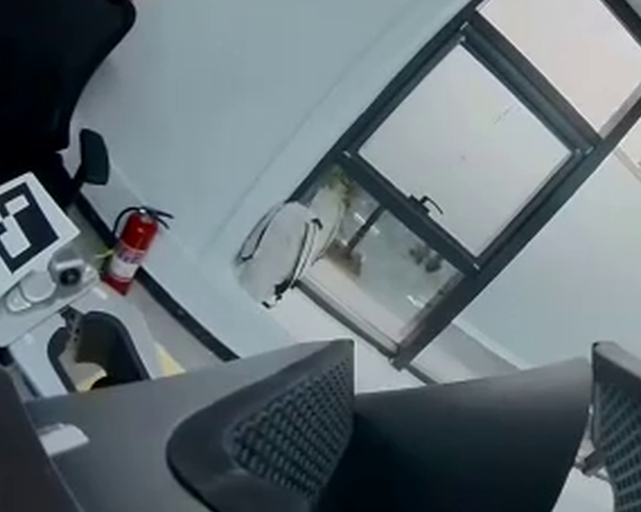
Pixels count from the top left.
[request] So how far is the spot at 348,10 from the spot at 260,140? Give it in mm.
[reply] My estimate is 611 mm.
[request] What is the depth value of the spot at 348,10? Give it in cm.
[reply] Estimated at 109.8 cm.
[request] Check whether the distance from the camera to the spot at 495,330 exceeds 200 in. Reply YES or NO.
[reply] NO
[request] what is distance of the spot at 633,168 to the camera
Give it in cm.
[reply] Roughly 113.4 cm.
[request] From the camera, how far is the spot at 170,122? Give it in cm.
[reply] Around 148.6 cm.
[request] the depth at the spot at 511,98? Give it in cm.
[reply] Close to 122.1 cm.
